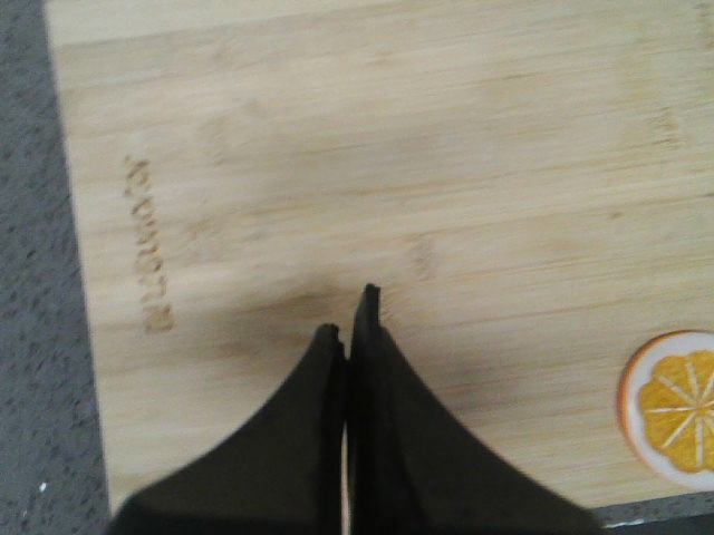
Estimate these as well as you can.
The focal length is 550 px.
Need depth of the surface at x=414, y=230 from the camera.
I'd say 20.9 cm.
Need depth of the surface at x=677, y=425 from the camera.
I'd say 20.0 cm.
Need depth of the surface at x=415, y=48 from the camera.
I'd say 21.7 cm.
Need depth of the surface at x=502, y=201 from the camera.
I'd say 21.1 cm.
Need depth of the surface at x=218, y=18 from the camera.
I'd say 21.7 cm.
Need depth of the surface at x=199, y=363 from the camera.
I'd say 20.3 cm.
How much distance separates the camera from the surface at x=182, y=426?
It's 20.1 cm away.
